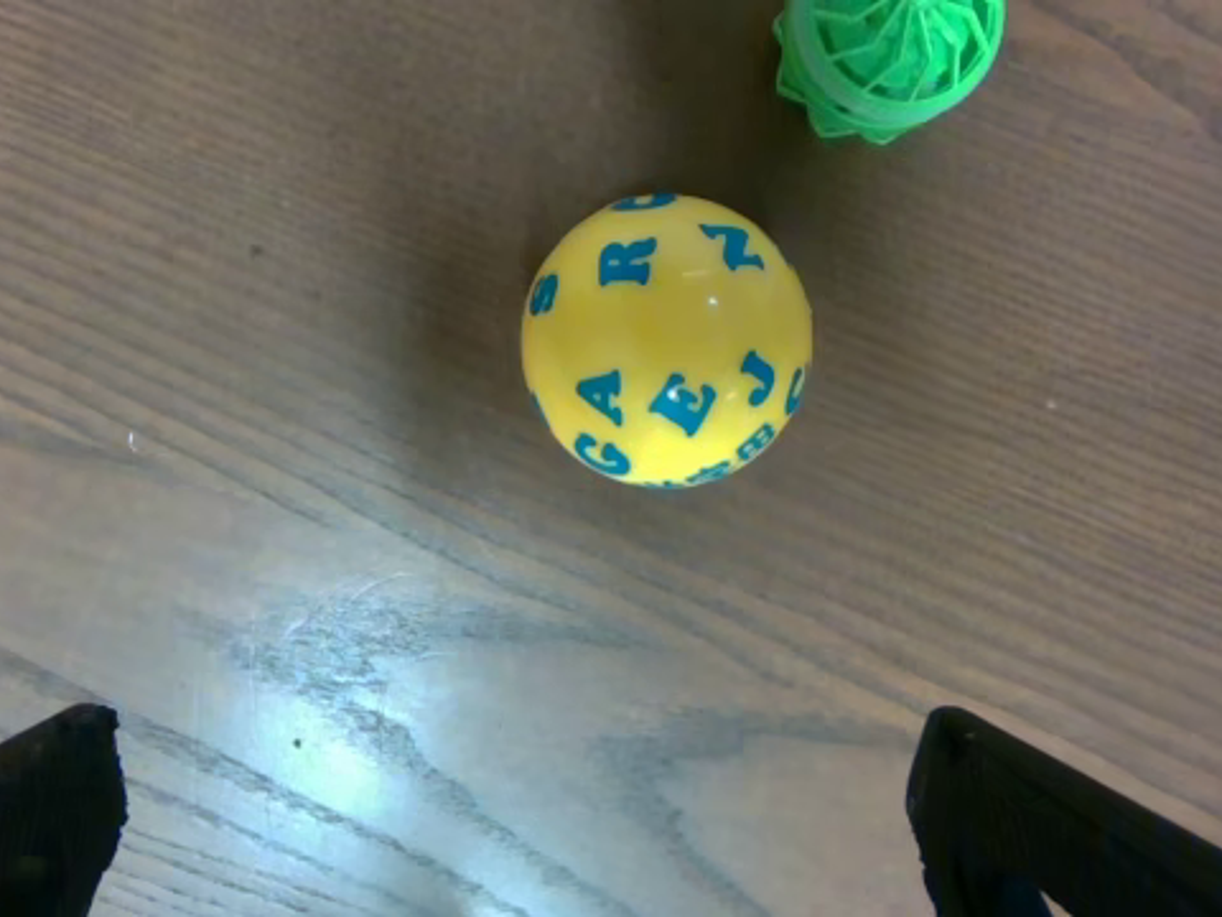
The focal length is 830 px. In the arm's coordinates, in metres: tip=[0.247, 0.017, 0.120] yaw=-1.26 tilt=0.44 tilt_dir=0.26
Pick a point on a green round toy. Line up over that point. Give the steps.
Green round toy: at (887, 59)
Going straight down, the gripper lands at: (491, 572)
Error right in the image ~ 0.095 m
Error up in the image ~ 0.128 m
Image right, in the arm's axes = (cos(yaw), sin(yaw)) = (cos(-1.26), sin(-1.26)) = (0.306, -0.952)
Image up, in the arm's axes = (-sin(yaw), cos(yaw)) = (0.952, 0.306)
Move = error right * image right + error up * image up = 0.095 * (0.306, -0.952) + 0.128 * (0.952, 0.306) = (0.151, -0.051) m
Target = tip + move = (0.247, 0.017) + (0.151, -0.051) = (0.398, -0.034) m
Distance to move = sqrt(0.151**2 + (-0.051)**2) = 0.159 m
Lined up already (within 0.02 m)? 0.159 >= 0.02, so no
